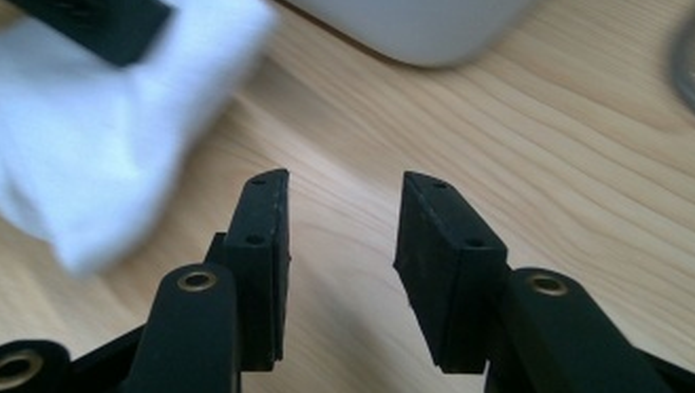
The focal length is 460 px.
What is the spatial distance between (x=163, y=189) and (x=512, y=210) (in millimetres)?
109

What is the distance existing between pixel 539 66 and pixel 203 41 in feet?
0.422

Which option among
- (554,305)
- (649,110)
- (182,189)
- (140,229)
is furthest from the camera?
(649,110)

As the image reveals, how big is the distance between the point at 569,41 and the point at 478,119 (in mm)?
59

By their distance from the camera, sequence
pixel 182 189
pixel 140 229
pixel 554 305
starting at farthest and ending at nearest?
pixel 182 189 → pixel 140 229 → pixel 554 305

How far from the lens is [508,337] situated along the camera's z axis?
0.070 m

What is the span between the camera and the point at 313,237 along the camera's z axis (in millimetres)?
143

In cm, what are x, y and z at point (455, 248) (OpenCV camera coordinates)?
(1.7, 0.8, 7.4)

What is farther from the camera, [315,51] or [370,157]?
[315,51]

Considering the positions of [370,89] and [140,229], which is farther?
[370,89]

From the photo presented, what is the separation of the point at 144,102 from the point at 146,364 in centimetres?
9.7

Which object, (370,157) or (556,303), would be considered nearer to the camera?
(556,303)

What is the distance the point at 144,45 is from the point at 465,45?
0.358 feet

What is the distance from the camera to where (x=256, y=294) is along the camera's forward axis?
73 millimetres

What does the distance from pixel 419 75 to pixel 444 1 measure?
0.115 feet

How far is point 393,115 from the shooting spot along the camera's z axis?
170 mm

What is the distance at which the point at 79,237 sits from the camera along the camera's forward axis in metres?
0.122

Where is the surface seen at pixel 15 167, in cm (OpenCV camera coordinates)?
(-9.6, -0.8, 12.5)

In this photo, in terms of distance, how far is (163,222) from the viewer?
0.143 m

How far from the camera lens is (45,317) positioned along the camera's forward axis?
12.5 centimetres

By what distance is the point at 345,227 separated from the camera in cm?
14.6

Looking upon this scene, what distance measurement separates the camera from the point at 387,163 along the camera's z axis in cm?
15.9

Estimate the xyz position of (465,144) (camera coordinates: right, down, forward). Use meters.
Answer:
(0.041, -0.018, 0.164)
